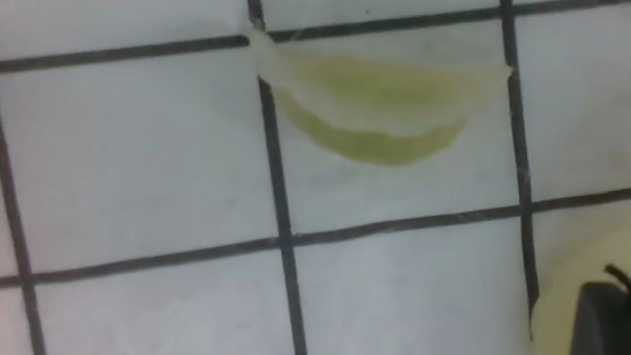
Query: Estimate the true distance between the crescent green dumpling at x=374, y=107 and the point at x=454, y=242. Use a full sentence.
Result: The Euclidean distance from the crescent green dumpling at x=374, y=107 to the point at x=454, y=242 measures 0.036 m.
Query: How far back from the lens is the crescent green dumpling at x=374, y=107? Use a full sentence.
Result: In camera coordinates, the crescent green dumpling at x=374, y=107 has a depth of 0.167 m.
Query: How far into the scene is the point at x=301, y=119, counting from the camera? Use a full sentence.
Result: From the lens, the point at x=301, y=119 is about 0.168 m away.
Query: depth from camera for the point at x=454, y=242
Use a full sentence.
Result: From the lens, the point at x=454, y=242 is about 0.177 m away.
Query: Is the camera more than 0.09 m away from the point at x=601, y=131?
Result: Yes.
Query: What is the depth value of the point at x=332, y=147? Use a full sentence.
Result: From where the picture was taken, the point at x=332, y=147 is about 0.169 m away.
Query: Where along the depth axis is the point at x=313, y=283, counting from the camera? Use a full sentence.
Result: In camera coordinates, the point at x=313, y=283 has a depth of 0.177 m.
